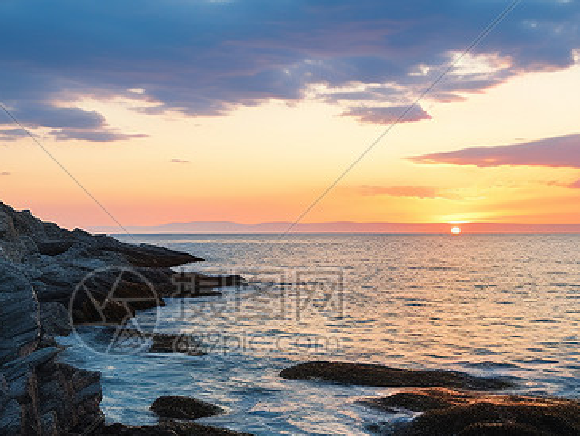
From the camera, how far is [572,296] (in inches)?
3221

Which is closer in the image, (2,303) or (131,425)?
(2,303)

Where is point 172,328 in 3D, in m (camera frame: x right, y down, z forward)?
(-9.29, 8.74, 46.27)

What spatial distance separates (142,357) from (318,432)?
15.9 metres

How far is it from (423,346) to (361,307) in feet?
76.4

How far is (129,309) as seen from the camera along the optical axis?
180 feet

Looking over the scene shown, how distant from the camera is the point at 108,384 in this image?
29.4m

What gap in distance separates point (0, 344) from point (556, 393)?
26171 mm

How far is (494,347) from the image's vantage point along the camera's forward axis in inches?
1733

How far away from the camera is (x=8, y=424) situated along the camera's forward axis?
14098 millimetres

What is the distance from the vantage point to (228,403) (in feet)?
89.1

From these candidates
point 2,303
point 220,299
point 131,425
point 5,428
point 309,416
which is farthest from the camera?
point 220,299

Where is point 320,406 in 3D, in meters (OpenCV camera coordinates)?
(1.34, 8.72, 27.44)

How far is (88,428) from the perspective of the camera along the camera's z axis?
1915 centimetres

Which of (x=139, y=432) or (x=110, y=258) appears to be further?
(x=110, y=258)

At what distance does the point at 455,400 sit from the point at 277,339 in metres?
18.5

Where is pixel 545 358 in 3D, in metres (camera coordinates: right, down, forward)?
(15.87, 9.13, 40.00)

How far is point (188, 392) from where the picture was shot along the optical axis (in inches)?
1125

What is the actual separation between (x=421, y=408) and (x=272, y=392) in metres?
7.16

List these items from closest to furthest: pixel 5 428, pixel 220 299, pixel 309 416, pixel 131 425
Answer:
pixel 5 428 → pixel 131 425 → pixel 309 416 → pixel 220 299

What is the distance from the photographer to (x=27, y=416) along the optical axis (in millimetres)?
15563

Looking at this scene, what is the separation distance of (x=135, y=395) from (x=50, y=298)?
778 inches

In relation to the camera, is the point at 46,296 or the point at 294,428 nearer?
the point at 294,428
